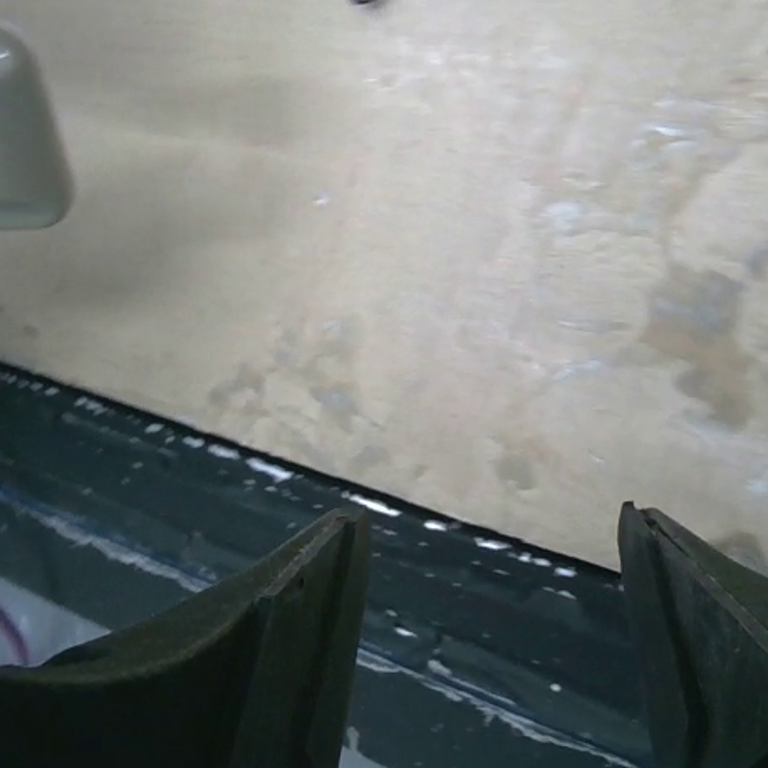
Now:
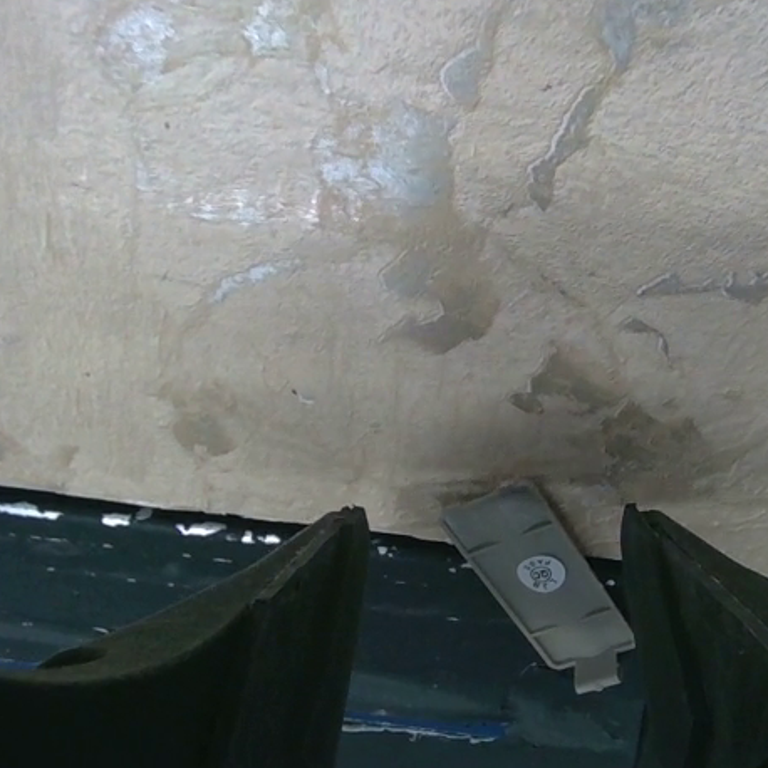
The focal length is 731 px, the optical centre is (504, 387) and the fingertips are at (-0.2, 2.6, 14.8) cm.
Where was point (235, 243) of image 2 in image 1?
[581, 344]
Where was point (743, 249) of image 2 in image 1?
out of view
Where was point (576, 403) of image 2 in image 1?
out of view
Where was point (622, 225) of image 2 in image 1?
out of view
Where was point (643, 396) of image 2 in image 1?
out of view
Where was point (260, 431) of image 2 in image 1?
[558, 477]
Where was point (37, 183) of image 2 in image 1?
[469, 290]
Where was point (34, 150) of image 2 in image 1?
[474, 270]
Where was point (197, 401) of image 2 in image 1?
[520, 447]
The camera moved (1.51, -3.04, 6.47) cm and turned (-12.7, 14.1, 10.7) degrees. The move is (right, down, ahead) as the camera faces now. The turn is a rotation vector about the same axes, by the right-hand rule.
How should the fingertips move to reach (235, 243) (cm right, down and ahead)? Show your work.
In image 1: (581, 344)
Lens distortion: small
Without the rotation = (581, 344) rotated by (12.7, -14.1, -10.7) degrees = (374, 179)
Parallax in x = 374 - 235 = 139 px
Pixels from centre = 374 - 504 = -130 px
Depth = (focal length * move right - pixels from centre * move ahead) / parallax = (731 * 1.51 - (-130) * 6.47) / 139 = (1103.81 - (-841.1)) / 139 = 1944.91 / 139 = 14.0 cm
Right of the camera = (x - centre x) * depth / focal length = (235 - 504) * 14.0 / 731 = -5.2 cm
Down from the camera = (y - centre y) * depth / focal length = (243 - 387) * 14.0 / 731 = -2.8 cm
Offset = (right, down, depth) - fingertips = (-5.2, -2.8, 14.0) - (-0.2, 2.6, 14.8) = (-5.0, -5.4, -0.8) cm
Between the fingers? no
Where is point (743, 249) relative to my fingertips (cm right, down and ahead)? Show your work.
In image 1: out of view, so can't triangulate
Depth ≈ 12.9 cm
Right of the camera = (x - centre x) * depth / focal length = (743 - 504) * 12.9 / 731 = 4.2 cm
Down from the camera = (y - centre y) * depth / focal length = (249 - 387) * 12.9 / 731 = -2.4 cm
Offset = (right, down, depth) - fingertips = (4.2, -2.4, 12.9) - (-0.2, 2.6, 14.8) = (4.4, -5.0, -1.9) cm
Between the fingers? no
